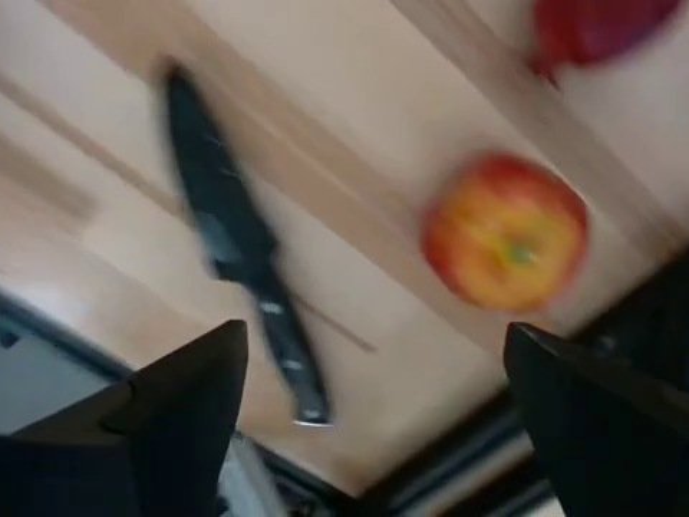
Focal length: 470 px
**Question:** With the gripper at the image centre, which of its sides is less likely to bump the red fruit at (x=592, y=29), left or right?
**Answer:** left

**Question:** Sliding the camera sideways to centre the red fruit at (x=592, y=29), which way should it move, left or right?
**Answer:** right

